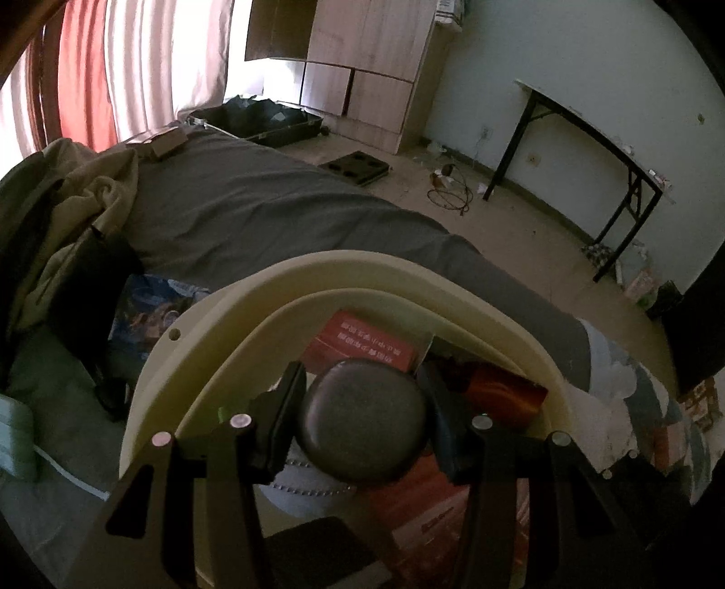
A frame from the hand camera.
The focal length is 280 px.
Report the depth value at the point at 218,237.
Answer:
Approximately 21.1 centimeters.
how far apart the point at 575,217 and the point at 218,237
Answer:
Approximately 204.6 centimeters.
Tell me the distance from the viewpoint to the point at 171,261.
Answer:
Approximately 19.0 centimeters.
What's the depth of the point at 403,127 in this frame?
Answer:
Approximately 134.9 centimeters.
Please verify whether the lens is less than 300 centimeters from the point at 575,217. Reply YES or NO.
Answer:
YES.
Measure how far the point at 171,261 and the point at 403,127 are from each other.
Answer:
Approximately 154.4 centimeters.
What distance separates the point at 351,473 from the camera?
Answer:
Approximately 7.7 centimeters.
